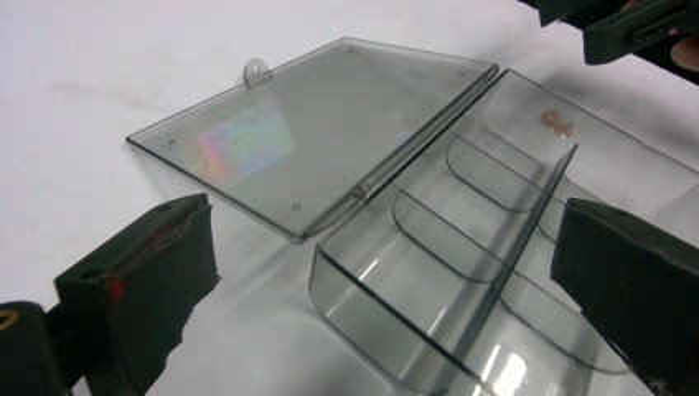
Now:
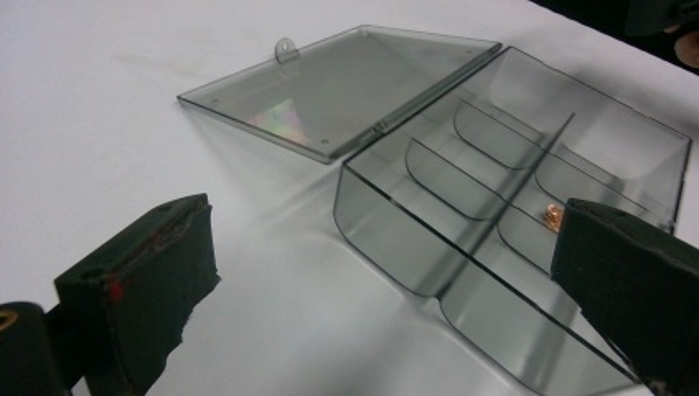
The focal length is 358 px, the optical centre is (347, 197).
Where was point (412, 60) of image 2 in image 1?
[399, 78]
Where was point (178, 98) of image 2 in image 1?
[128, 140]
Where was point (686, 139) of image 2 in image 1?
[698, 177]
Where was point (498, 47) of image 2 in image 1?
[495, 70]
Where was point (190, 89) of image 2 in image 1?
[142, 128]
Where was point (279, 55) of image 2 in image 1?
[249, 79]
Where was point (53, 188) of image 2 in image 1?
out of view
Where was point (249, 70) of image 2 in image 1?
[214, 98]
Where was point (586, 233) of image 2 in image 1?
on the gripper
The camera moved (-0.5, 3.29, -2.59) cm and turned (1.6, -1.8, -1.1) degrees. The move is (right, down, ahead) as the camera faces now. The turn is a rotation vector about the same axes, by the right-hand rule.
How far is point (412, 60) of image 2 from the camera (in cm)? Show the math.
In image 1: (399, 78)
Lens distortion: small
Without the rotation = (399, 78) rotated by (-1.6, 1.8, 1.1) degrees = (412, 90)
Disparity in y = 90 - 60 = 30 px
Pixels from centre = 90 - 197 = -107 px
Depth = (focal length * move down - pixels from centre * move ahead) / disparity = (358 * 3.29 - (-107) * (-2.59)) / 30 = (1177.82 - 277.13) / 30 = 900.69 / 30 = 30.0 cm
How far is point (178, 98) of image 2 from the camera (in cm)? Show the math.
In image 1: (128, 140)
Lens distortion: small
Without the rotation = (128, 140) rotated by (-1.6, 1.8, 1.1) degrees = (145, 147)
Disparity in y = 147 - 98 = 49 px
Pixels from centre = 147 - 197 = -50 px
Depth = (focal length * move down - pixels from centre * move ahead) / disparity = (358 * 3.29 - (-50) * (-2.59)) / 49 = (1177.82 - 129.5) / 49 = 1048.32 / 49 = 21.4 cm
